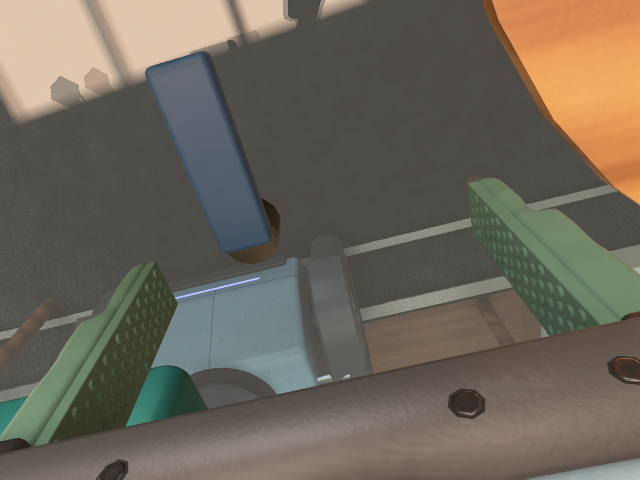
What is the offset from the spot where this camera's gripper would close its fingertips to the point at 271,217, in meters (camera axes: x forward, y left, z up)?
(-0.004, 0.014, 0.010)

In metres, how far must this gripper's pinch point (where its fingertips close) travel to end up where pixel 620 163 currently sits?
0.11

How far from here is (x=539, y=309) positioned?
0.342 feet

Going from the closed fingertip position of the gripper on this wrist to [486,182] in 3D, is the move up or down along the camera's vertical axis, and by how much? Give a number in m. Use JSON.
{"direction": "up", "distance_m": 0.021}

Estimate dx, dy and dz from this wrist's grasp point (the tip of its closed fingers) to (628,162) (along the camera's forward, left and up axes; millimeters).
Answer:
(0, -112, 30)

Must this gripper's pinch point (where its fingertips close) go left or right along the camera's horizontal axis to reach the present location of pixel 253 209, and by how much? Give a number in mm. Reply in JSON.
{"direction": "left", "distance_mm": 18}

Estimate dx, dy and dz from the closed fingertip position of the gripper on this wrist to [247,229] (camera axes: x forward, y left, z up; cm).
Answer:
(-1.5, 2.1, 0.6)

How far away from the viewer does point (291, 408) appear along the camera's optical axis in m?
0.06

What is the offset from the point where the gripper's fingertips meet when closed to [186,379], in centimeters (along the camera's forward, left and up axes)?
(4.4, 5.9, -6.1)

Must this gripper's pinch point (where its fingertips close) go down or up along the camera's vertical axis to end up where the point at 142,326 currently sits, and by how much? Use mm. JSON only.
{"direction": "down", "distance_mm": 24}

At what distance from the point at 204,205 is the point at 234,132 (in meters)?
0.03

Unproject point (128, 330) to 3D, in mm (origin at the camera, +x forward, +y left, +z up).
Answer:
(125, 56, -26)

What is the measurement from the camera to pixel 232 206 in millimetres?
133

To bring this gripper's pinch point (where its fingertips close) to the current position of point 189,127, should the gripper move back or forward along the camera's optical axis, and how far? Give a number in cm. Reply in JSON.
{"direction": "back", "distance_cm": 3.1}

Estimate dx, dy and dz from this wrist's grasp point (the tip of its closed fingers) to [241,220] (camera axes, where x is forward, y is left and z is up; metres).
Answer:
(-0.017, 0.023, 0.009)

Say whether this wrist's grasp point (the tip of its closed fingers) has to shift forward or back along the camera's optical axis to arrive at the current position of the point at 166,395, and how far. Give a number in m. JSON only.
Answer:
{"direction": "forward", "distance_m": 0.030}

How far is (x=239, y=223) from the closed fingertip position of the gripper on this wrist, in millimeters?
29

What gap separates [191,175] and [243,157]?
1.6 centimetres

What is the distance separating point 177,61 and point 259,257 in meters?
0.07

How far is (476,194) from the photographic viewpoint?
0.14 metres
